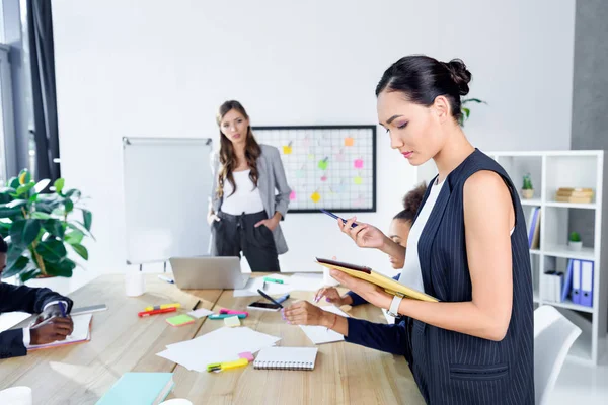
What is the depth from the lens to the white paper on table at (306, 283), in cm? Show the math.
Edges: (289, 281), (323, 282)
Real span across the view ~ 15.8 cm
Span in the image = sqrt((323 - 289)**2 + (282 - 281)**2) = 34 px
Focal length ~ 490 px
Distance = focal length * real span / span in the image = 490 * 15.8 / 34 = 227.7 cm
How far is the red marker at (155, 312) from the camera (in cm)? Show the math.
Edges: (137, 314), (177, 308)
Real span across the view ~ 14.8 cm
Span in the image = sqrt((177 - 137)**2 + (314 - 308)**2) = 40 px
Distance = focal length * real span / span in the image = 490 * 14.8 / 40 = 181.3 cm
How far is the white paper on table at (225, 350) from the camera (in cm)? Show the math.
Edges: (157, 355), (279, 338)
Real span across the view ~ 36.6 cm
Span in the image = sqrt((279 - 157)**2 + (355 - 338)**2) = 123 px
Distance = focal length * real span / span in the image = 490 * 36.6 / 123 = 145.8 cm
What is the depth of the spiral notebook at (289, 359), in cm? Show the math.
Edges: (254, 357), (316, 359)
Real span across the view ~ 17.0 cm
Span in the image = sqrt((316 - 254)**2 + (359 - 357)**2) = 62 px
Distance = focal length * real span / span in the image = 490 * 17.0 / 62 = 134.4 cm
